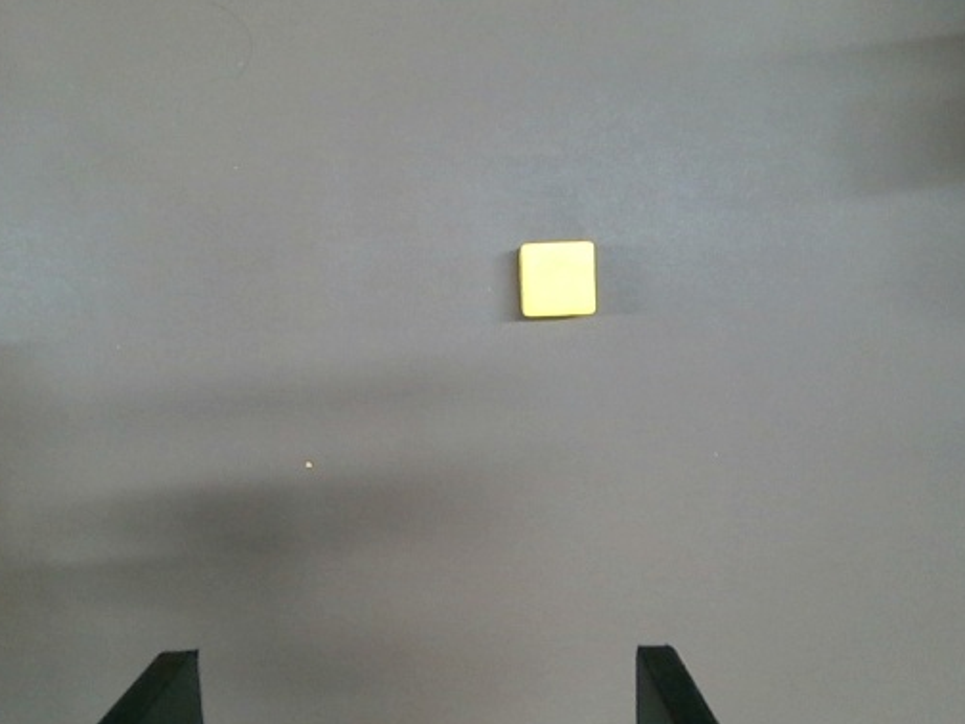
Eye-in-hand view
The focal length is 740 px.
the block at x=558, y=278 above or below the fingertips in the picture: above
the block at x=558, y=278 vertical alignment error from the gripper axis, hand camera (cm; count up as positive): 9.6
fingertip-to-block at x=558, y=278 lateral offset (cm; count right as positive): 7.5
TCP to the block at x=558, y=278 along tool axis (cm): 35.2
